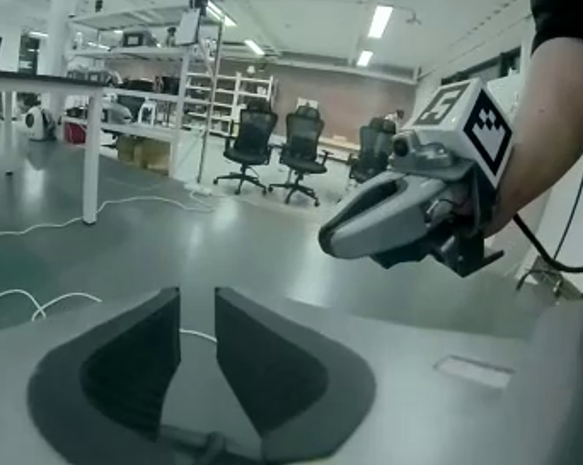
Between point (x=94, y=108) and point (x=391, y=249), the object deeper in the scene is point (x=94, y=108).
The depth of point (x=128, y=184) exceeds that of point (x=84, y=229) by 64 centimetres.
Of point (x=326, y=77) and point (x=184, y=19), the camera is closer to point (x=184, y=19).
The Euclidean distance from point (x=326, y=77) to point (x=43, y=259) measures 615 centimetres.
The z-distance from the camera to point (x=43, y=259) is 78 centimetres.
